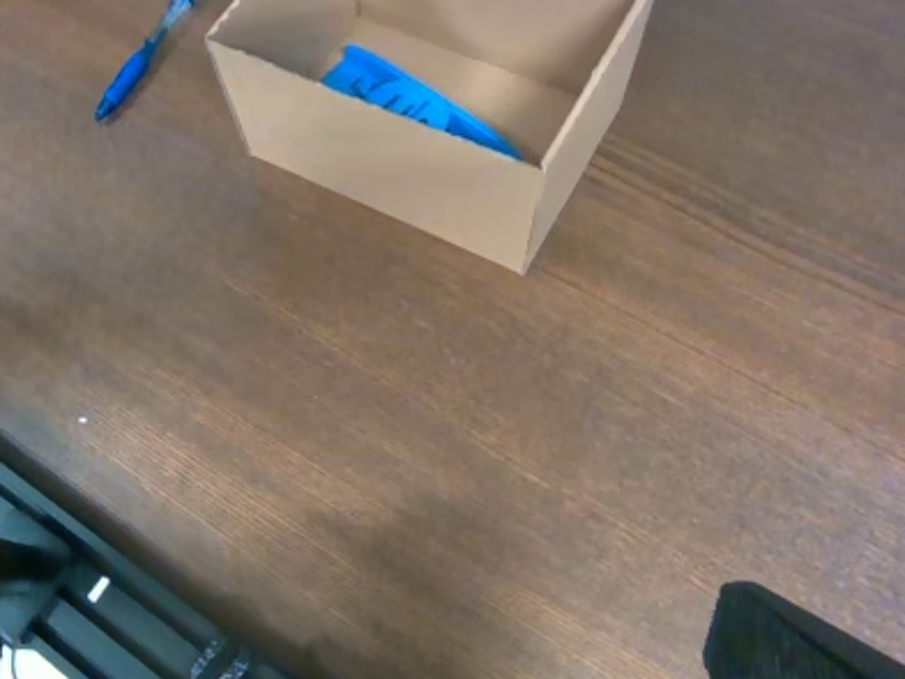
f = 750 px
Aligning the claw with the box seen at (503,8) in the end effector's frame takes 0.086 m to the right and 0.066 m up.
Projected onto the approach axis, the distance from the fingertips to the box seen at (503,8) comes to 0.417 m.
